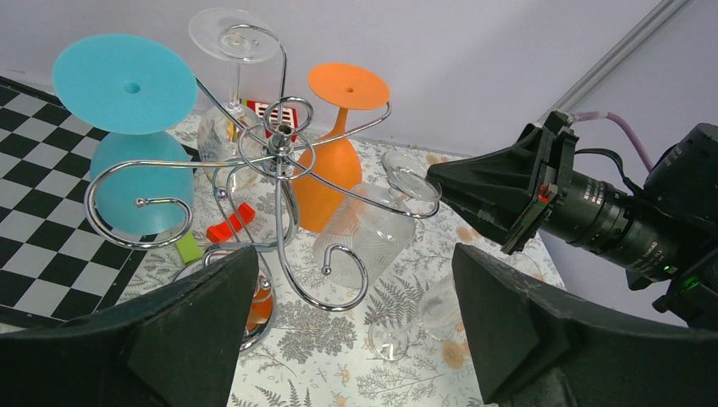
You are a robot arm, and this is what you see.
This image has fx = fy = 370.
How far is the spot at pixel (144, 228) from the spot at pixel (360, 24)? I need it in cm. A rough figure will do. Approx. 47 cm.
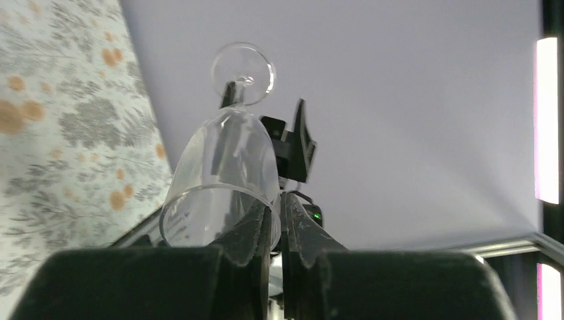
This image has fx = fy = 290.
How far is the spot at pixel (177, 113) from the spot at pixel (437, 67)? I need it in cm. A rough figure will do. Approx. 67 cm.
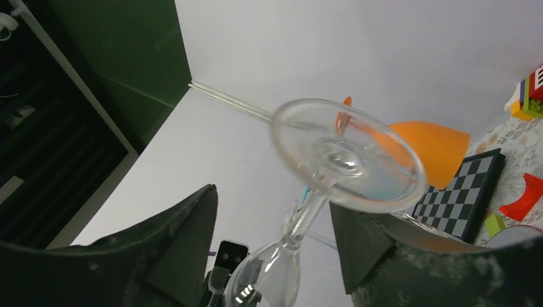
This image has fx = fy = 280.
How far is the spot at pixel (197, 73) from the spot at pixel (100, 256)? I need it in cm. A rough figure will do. Approx. 107 cm.
